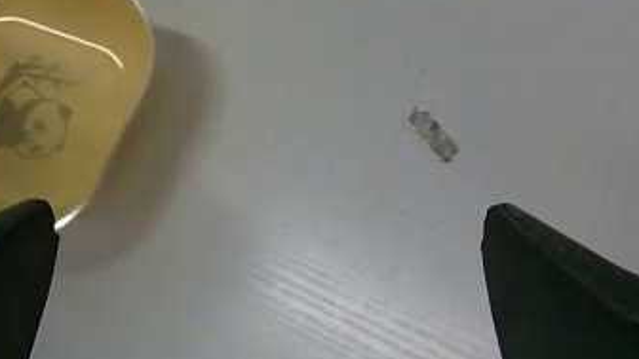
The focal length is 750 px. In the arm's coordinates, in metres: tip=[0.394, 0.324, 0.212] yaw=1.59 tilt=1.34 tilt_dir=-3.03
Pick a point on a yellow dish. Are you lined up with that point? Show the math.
Yellow dish: pixel (0, 82)
Where the gripper would land if lowered vertically: (447, 355)
Offset right in the picture ≈ -0.215 m
Offset up in the picture ≈ 0.145 m
Picture right, in the arm's axes = (cos(yaw), sin(yaw)) = (cos(1.59), sin(1.59)) = (-0.019, 1.000)
Picture up, in the arm's axes = (-sin(yaw), cos(yaw)) = (-1.000, -0.019)
Move = offset right * picture right + offset up * picture up = -0.215 * (-0.019, 1.000) + 0.145 * (-1.000, -0.019) = (-0.141, -0.218) m
New position = tip + move = (0.394, 0.324) + (-0.141, -0.218) = (0.253, 0.106) m
Length of the move = sqrt((-0.141)^2 + (-0.218)^2) = 0.260 m
Lined up (within 0.02 m)? 0.260 >= 0.02, so no
